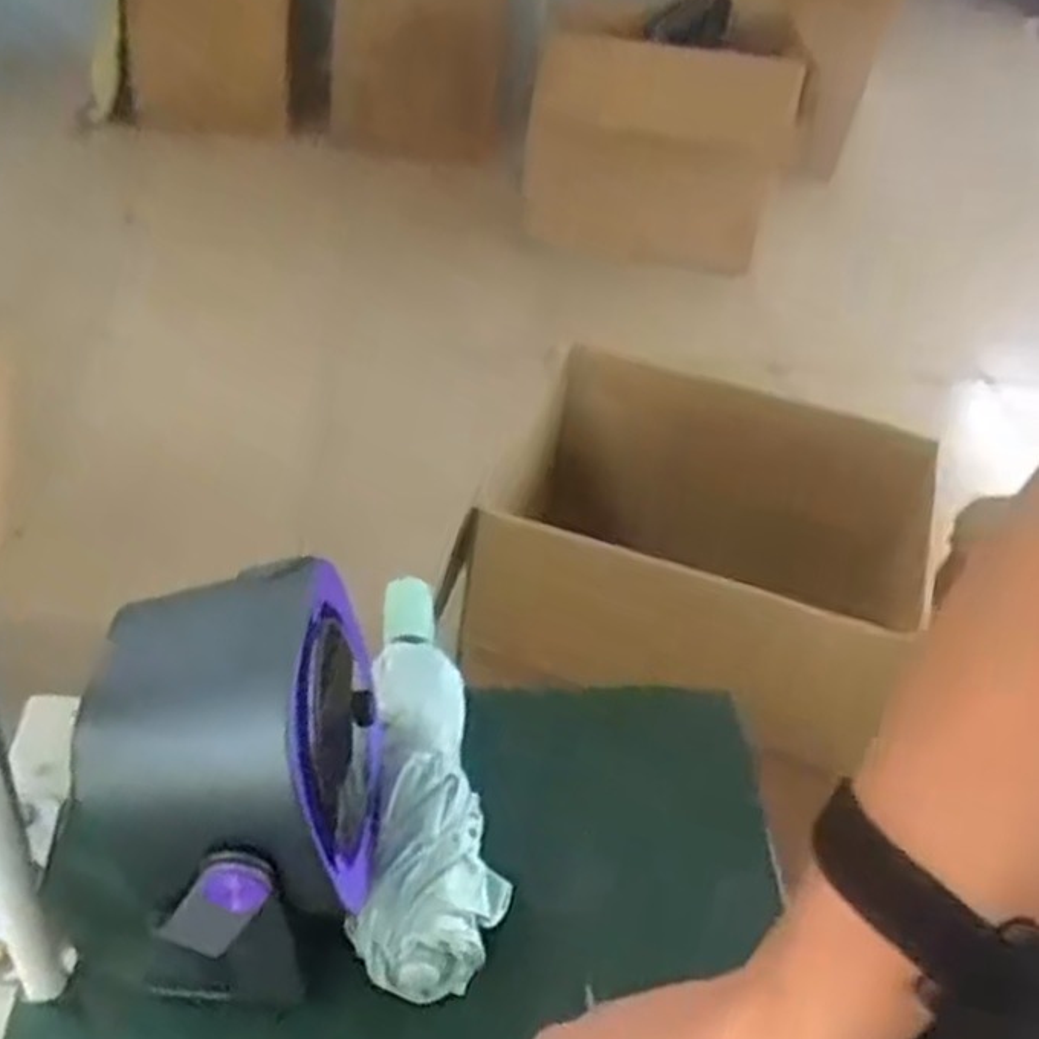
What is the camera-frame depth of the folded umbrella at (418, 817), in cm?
66.5
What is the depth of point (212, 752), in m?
0.48
